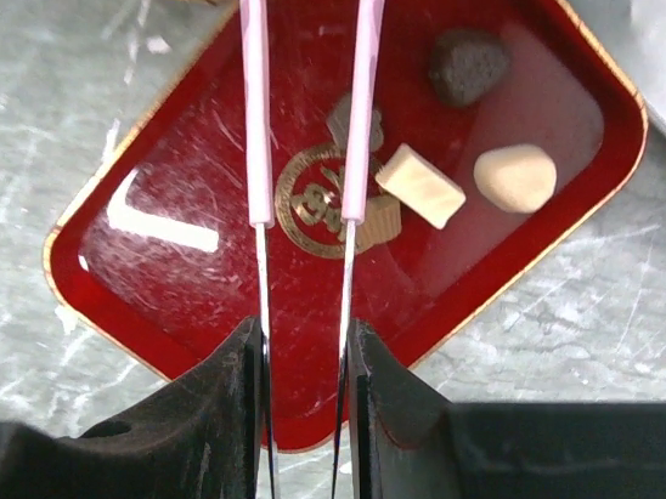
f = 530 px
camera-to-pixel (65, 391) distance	28.5 centimeters
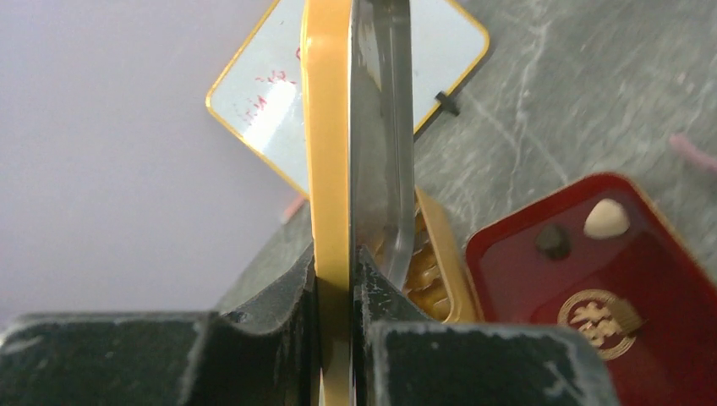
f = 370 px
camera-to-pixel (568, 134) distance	39.1 centimeters
